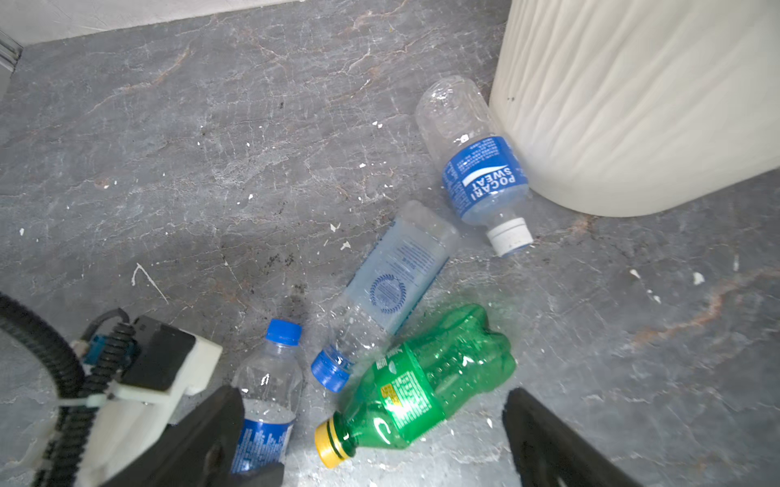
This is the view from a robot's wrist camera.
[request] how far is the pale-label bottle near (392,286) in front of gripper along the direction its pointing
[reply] Approximately 11.7 cm.
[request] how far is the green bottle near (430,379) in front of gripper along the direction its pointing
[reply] Approximately 7.2 cm.
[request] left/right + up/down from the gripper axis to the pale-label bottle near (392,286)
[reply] Go 1.8 cm to the right and 3.8 cm down.
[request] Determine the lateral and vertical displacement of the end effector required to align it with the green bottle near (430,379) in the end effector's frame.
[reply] In the gripper's frame, pointing the fingers straight at the green bottle near (430,379) calls for a shift of 4.3 cm to the right and 8.2 cm down.
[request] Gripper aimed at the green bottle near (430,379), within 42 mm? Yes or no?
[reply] no
